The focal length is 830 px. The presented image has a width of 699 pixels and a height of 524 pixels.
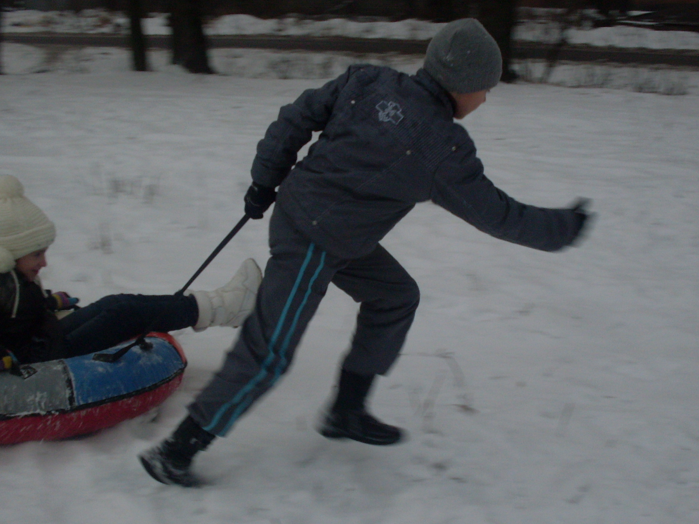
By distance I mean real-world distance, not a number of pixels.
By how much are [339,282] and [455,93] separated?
83cm

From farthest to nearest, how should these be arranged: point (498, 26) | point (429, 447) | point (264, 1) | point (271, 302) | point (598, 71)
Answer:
point (264, 1) → point (598, 71) → point (498, 26) → point (429, 447) → point (271, 302)

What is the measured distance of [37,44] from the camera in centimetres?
1881

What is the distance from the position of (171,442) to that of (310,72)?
37.9 feet

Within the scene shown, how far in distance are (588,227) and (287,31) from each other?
844 inches

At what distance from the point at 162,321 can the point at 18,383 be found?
759mm

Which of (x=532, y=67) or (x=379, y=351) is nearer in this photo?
(x=379, y=351)

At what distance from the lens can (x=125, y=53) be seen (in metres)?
16.9

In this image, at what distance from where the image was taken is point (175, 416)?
360cm

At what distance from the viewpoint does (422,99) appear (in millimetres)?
2757

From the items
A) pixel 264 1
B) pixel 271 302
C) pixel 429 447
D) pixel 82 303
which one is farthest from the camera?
pixel 264 1

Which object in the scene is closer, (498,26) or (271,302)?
(271,302)

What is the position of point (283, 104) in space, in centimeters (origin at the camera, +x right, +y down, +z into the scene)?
(-82, -198, 1047)

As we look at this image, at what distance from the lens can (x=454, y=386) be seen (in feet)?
13.1

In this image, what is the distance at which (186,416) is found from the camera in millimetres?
3001

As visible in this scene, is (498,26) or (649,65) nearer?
(498,26)

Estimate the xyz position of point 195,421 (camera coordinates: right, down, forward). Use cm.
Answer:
(-55, 57, 293)

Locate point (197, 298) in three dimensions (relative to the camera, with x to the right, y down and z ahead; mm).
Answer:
(-716, 172, 3905)

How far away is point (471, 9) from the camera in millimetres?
19127

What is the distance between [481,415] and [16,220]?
6.95 feet

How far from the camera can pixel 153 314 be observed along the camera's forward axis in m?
3.75

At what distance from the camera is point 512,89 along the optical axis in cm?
1168

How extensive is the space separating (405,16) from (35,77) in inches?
643
